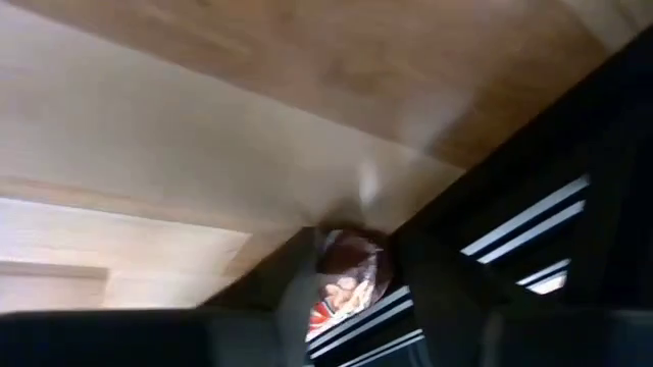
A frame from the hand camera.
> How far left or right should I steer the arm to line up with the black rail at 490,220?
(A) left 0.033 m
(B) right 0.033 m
B
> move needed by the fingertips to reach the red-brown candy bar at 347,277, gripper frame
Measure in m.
Left 0.006 m, down 0.006 m, back 0.012 m
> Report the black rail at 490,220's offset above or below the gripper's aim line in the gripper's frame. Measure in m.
Up 0.014 m
